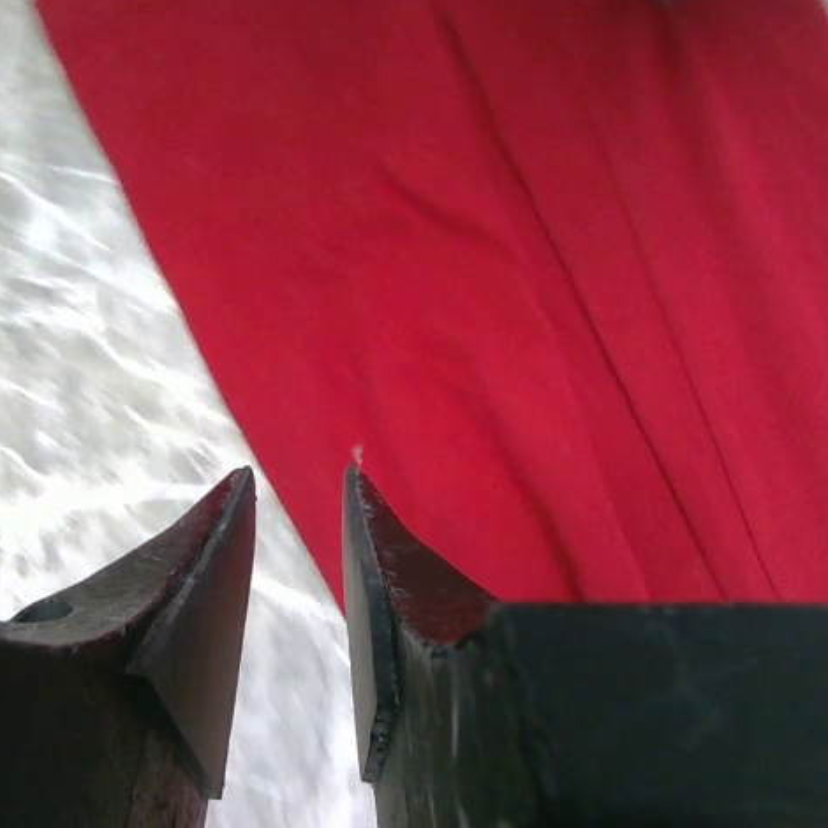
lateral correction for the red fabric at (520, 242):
Right 7.5 cm.
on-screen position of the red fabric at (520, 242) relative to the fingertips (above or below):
Above.
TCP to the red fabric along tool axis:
11.9 cm.
